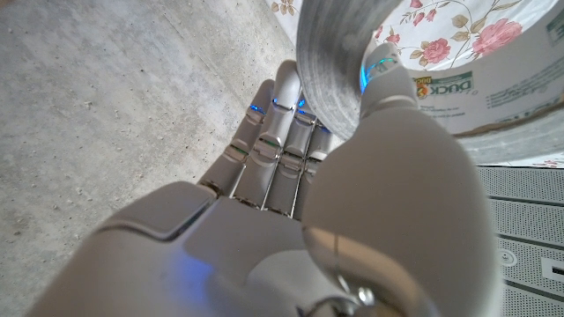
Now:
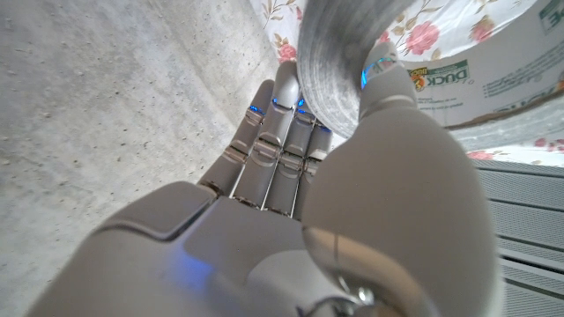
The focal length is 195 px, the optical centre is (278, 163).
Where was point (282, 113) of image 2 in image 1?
moved
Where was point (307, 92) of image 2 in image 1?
moved
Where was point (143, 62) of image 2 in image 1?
[205, 117]
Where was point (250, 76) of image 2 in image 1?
hidden
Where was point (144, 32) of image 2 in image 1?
[205, 93]
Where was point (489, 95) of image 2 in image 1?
moved
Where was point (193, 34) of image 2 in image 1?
[243, 84]
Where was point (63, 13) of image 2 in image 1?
[150, 94]
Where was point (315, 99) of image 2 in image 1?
moved
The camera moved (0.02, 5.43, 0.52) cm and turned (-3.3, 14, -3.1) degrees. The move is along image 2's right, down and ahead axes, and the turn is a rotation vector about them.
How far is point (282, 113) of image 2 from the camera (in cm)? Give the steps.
Same point in image 1: it moved, so can't triangulate
Depth by eye ≈ 12.2 cm
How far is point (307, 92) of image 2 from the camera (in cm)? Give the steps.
Same point in image 1: it moved, so can't triangulate
Depth by eye ≈ 9.9 cm
